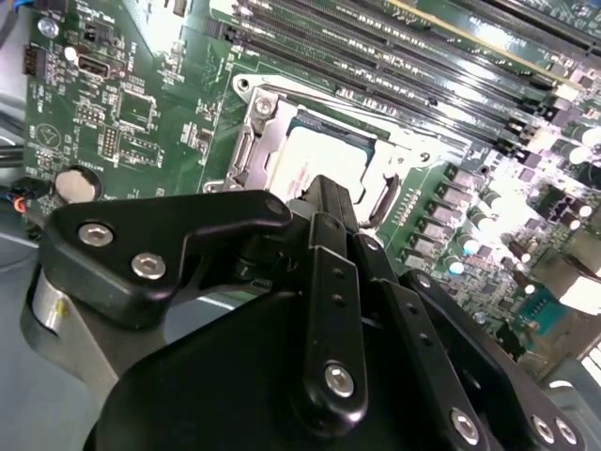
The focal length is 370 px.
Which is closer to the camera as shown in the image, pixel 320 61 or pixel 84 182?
pixel 320 61

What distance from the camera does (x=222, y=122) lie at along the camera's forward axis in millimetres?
181

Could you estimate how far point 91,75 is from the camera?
17.2 cm

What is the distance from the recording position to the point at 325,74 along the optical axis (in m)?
0.17

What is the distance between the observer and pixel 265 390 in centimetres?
6.6

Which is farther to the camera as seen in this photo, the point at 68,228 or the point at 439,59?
the point at 439,59

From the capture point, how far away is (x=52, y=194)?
19.9cm

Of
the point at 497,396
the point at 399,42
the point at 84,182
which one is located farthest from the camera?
the point at 84,182

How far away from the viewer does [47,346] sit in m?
0.08

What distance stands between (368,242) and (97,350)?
8.9 cm

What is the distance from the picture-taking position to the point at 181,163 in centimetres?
19.0

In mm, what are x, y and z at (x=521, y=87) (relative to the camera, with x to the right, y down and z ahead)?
(101, -61, 167)

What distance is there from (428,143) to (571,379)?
148 mm

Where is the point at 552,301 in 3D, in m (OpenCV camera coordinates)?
(0.147, 0.046, 0.214)

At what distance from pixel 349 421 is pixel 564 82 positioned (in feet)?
0.53

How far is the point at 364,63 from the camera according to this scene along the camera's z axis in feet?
0.54

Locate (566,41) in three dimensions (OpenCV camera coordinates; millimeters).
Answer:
(114, -77, 157)

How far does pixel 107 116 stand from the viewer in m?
0.18

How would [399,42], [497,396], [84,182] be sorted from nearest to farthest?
1. [497,396]
2. [399,42]
3. [84,182]

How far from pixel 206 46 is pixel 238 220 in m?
0.10

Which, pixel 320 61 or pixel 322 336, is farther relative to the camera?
pixel 320 61

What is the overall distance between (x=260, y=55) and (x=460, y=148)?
0.348 ft

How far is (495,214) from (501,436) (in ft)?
0.46
